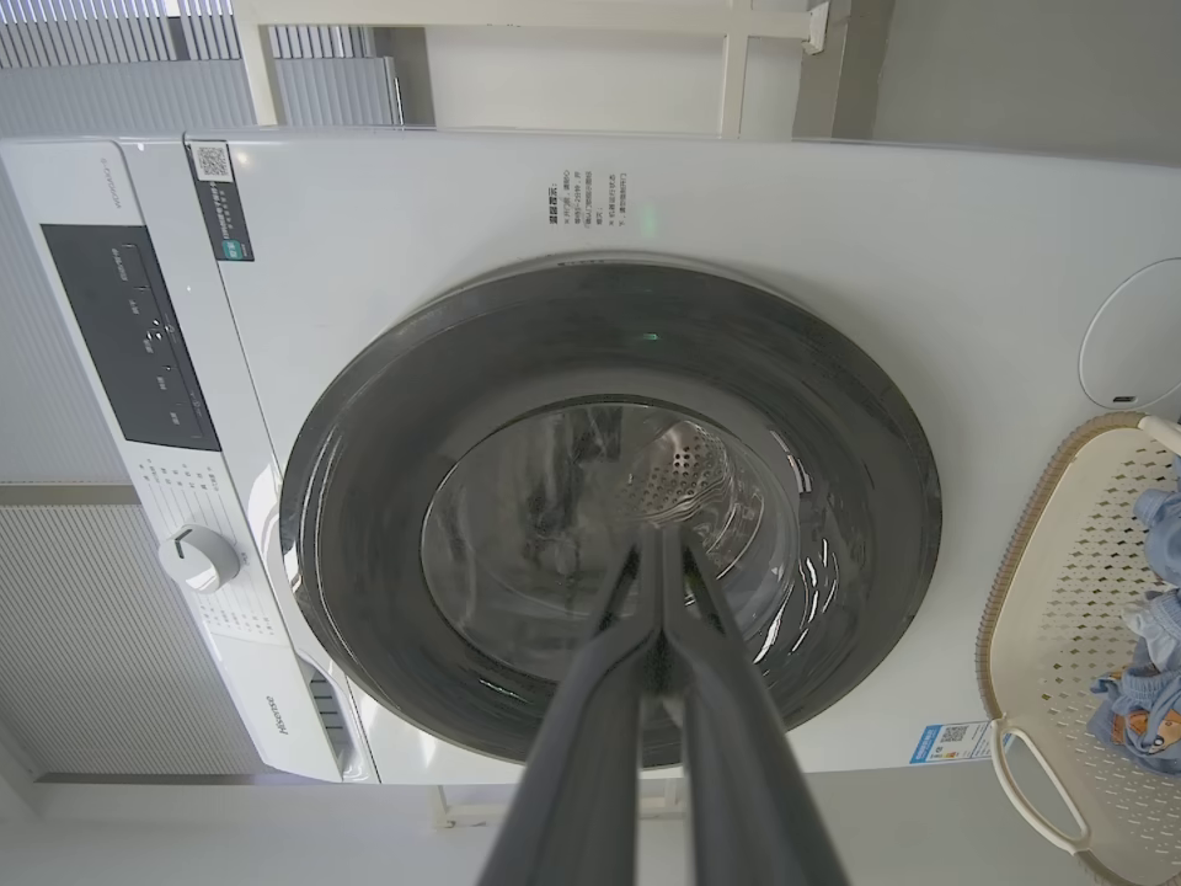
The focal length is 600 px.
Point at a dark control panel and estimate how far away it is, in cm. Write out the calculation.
Location: (134, 332)
Edges: (93, 225), (167, 445)
Apparent size = sqrt((167 - 93)^2 + (445 - 225)^2) = 232 px
Real size: about 14.5 cm
Depth = focal length * real size / apparent size = 600 * 14.5 / 232 = 37.5 cm
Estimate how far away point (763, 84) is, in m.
1.090
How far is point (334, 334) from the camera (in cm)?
36.9
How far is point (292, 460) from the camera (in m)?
0.362
